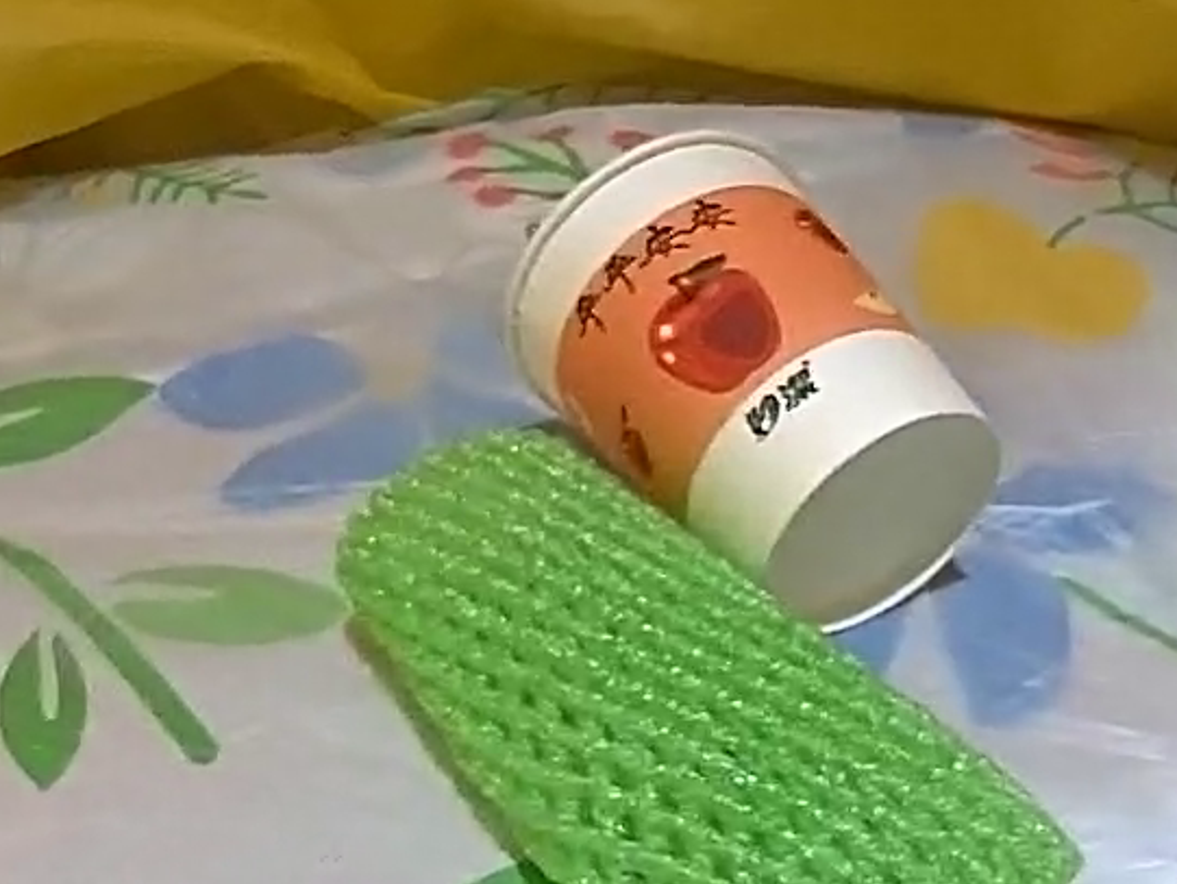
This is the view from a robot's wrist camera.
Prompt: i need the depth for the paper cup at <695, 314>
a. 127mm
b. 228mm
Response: b

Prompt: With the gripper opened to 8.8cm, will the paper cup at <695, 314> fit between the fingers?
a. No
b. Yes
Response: b

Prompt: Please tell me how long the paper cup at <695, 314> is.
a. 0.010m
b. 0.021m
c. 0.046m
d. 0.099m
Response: d

